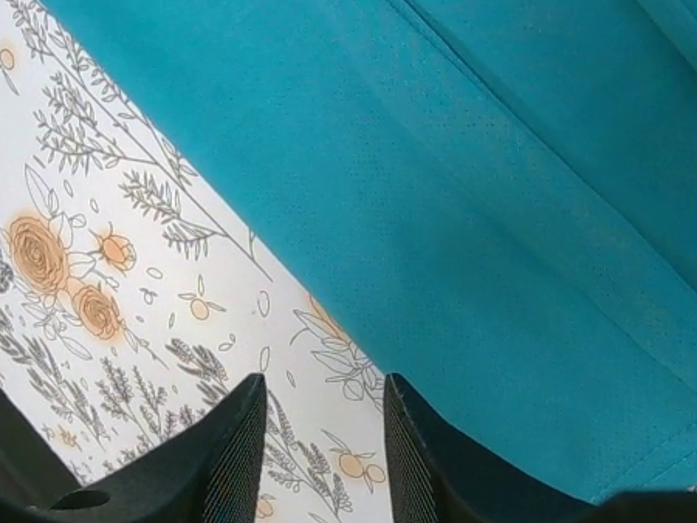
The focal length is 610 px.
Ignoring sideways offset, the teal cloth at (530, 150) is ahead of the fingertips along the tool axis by 5.7 centimetres.
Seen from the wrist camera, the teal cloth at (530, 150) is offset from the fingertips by 5.6 centimetres right.
